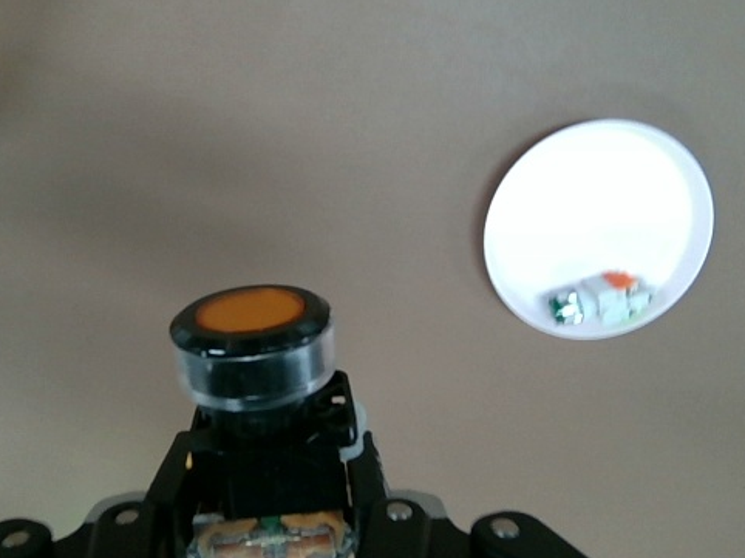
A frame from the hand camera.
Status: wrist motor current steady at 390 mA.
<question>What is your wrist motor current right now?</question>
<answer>390 mA</answer>
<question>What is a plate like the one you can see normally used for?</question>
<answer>It is normally used for serving or holding food.</answer>
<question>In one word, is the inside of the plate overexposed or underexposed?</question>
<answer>Overexposed</answer>
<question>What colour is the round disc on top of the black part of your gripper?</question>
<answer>Orange</answer>
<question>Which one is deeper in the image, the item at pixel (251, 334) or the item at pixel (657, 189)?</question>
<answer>item at pixel (657, 189)</answer>
